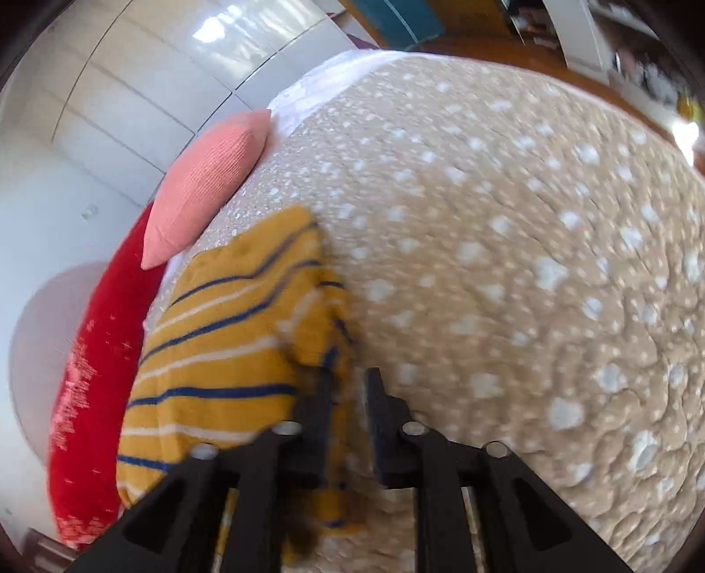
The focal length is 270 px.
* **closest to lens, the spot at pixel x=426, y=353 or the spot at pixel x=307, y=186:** the spot at pixel x=426, y=353
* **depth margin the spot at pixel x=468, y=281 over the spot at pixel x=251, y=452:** 67 mm
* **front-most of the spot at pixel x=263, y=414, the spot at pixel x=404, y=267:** the spot at pixel x=263, y=414
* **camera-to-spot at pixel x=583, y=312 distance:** 84 mm
